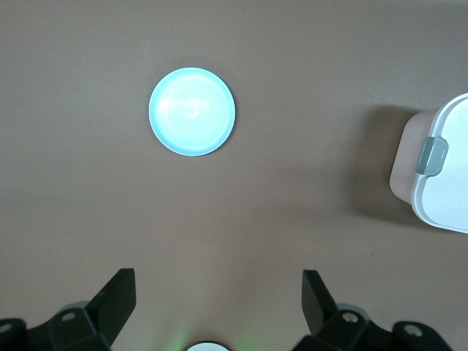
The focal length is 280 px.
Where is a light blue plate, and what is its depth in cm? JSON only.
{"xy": [192, 111], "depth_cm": 61.1}
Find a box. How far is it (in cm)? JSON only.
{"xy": [442, 168], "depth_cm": 47.8}
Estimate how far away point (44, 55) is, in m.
0.604
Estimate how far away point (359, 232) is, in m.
0.663
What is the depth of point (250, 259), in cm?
67.9
